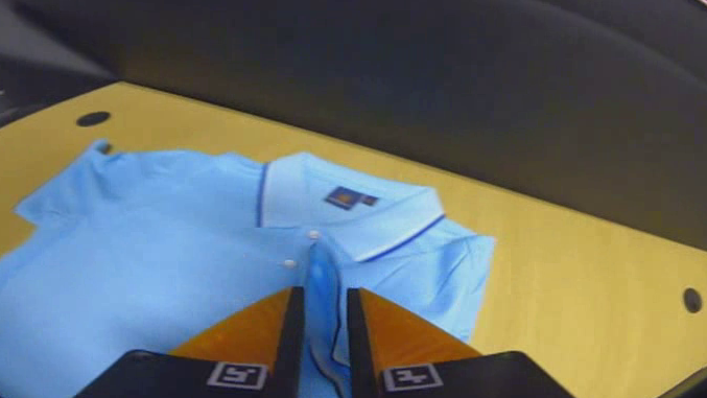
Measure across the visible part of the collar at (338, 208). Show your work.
Physical size ≈ 15.8 cm
Edges: (260, 186), (422, 232)
Size in the image = √((422 - 260)² + (232 - 186)²) = 168 px
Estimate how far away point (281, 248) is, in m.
0.244
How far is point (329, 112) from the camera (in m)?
0.369
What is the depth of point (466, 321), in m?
0.197
